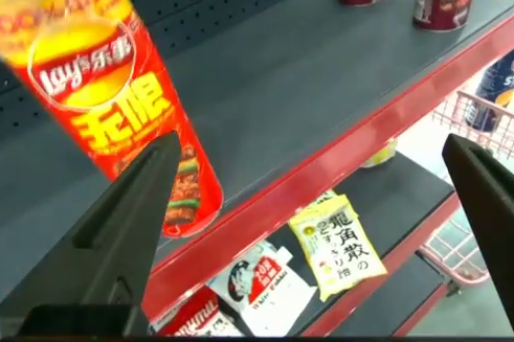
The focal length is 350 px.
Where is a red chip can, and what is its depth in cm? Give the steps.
Position in the image: (111, 101)
Edge pixels: (56, 118), (148, 32)
Size in pixels = sqrt((148 - 56)**2 + (118 - 32)**2) = 126 px
True size ~ 7.0 cm
Depth = focal length * true size / size in pixels = 350 * 7.0 / 126 = 19.4 cm
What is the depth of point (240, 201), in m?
0.30
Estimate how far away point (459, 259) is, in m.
1.08
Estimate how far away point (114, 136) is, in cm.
20.5
